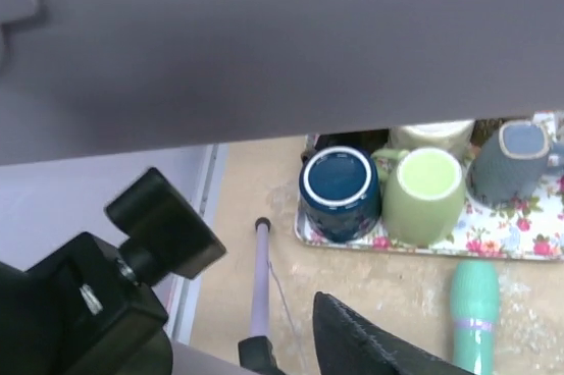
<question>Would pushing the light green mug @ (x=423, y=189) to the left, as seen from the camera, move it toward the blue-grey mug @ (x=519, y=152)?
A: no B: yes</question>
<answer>A</answer>
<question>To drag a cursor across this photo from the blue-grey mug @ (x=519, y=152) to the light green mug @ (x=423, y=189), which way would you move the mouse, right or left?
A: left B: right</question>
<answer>A</answer>
